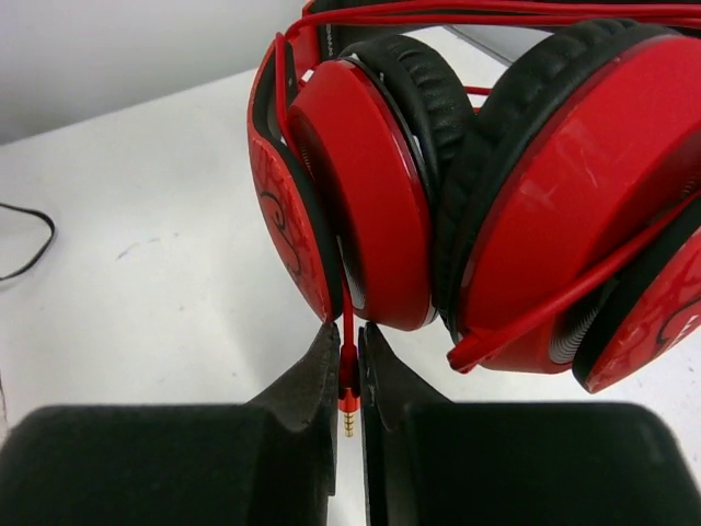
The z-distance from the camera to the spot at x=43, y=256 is 42.2 cm.
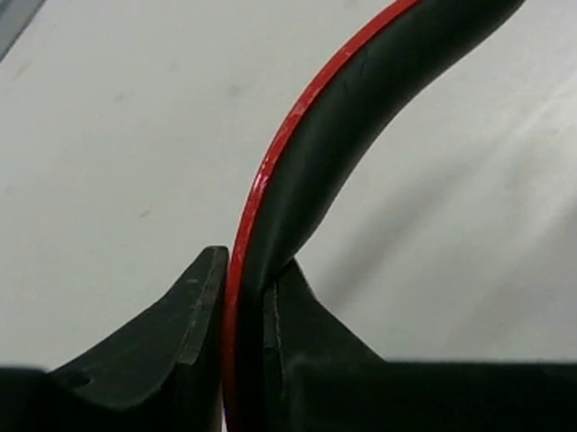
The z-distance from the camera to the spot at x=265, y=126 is 38.5 cm.
